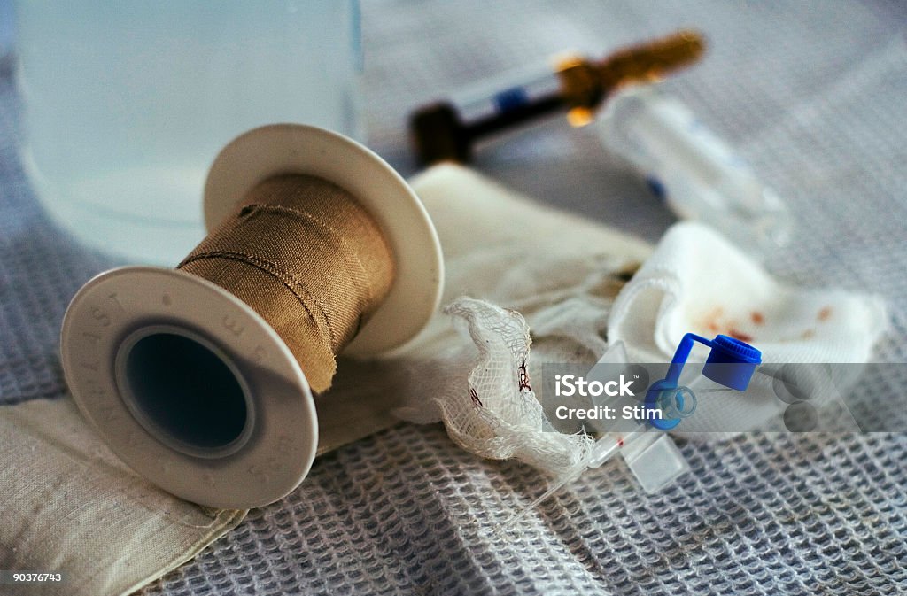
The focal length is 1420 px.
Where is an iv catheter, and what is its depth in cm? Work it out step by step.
Pixel: (676, 406)
Endpoints: (511, 520), (745, 342)
Size in the image = √((745 − 511)² + (520 − 342)²) = 294 px
True size ≈ 6.3 cm
Distance from the camera = focal length × true size ÷ size in the image = 1420 × 6.3 ÷ 294 = 30.4 cm
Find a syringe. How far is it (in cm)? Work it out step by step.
Pixel: (543, 94)
Endpoints: (413, 137), (704, 42)
Size in the image = √((704 − 413)² + (137 − 42)²) = 306 px
True size ≈ 9.1 cm
Distance from the camera = focal length × true size ÷ size in the image = 1420 × 9.1 ÷ 306 = 42.2 cm
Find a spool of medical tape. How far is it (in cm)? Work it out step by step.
Pixel: (221, 347)
Endpoints: (123, 459), (390, 168)
Size in the image = √((390 − 123)² + (459 − 168)²) = 395 px
True size ≈ 7.9 cm
Distance from the camera = focal length × true size ÷ size in the image = 1420 × 7.9 ÷ 395 = 28.4 cm
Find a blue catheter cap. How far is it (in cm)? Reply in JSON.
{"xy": [731, 362], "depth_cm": 29.4}
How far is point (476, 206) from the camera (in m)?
0.370
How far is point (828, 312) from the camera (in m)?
0.334
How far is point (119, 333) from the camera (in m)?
0.275
